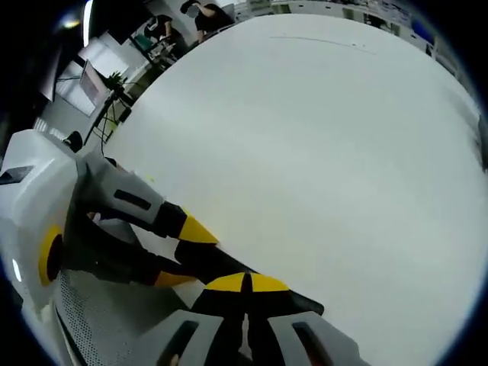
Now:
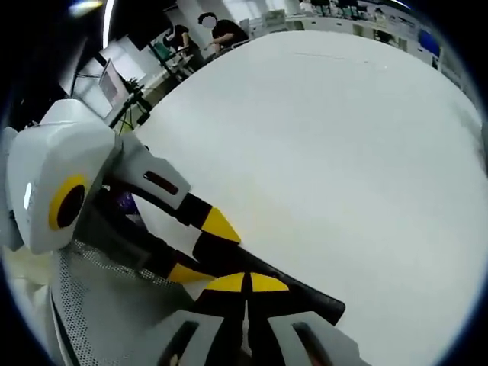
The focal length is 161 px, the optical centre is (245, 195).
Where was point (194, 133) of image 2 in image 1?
[172, 128]
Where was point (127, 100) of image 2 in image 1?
[108, 98]
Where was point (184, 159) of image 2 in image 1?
[163, 157]
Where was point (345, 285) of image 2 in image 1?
[325, 286]
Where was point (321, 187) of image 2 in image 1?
[300, 184]
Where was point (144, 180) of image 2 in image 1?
[115, 199]
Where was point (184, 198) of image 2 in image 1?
[159, 211]
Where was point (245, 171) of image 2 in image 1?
[222, 168]
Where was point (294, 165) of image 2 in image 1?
[272, 160]
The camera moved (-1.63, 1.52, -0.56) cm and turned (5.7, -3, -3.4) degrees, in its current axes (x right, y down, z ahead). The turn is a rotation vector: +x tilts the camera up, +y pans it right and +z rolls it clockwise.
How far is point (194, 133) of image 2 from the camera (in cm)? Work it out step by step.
In image 1: (172, 128)
Lens distortion: too large to triangulate
Depth ≈ 28.0 cm
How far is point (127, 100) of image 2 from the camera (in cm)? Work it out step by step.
In image 1: (108, 98)
Lens distortion: too large to triangulate
Depth ≈ 45.7 cm
